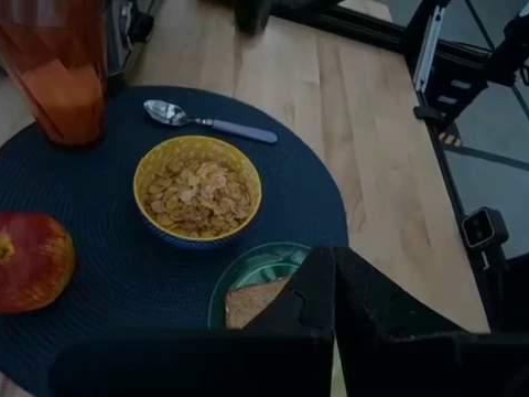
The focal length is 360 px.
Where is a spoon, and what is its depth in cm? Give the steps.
Pixel: (163, 110)
Edge pixels: (145, 107), (271, 143)
Span in pixels = √((271 - 145)² + (143 - 107)²) = 131 px
Physical span ≈ 16.0 cm
Distance from the camera = focal length × physical span / span in pixels = 360 × 16.0 / 131 = 44.0 cm
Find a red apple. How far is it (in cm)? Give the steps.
Pixel: (11, 248)
Edge pixels: (12, 213), (12, 312)
Span in pixels = 312 - 213 = 99 px
Physical span ≈ 6.9 cm
Distance from the camera = focal length × physical span / span in pixels = 360 × 6.9 / 99 = 25.1 cm
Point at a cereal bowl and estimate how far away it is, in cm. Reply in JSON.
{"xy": [193, 149], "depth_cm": 37.9}
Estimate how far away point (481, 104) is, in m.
2.52
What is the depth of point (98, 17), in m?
0.29
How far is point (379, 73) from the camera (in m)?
0.67
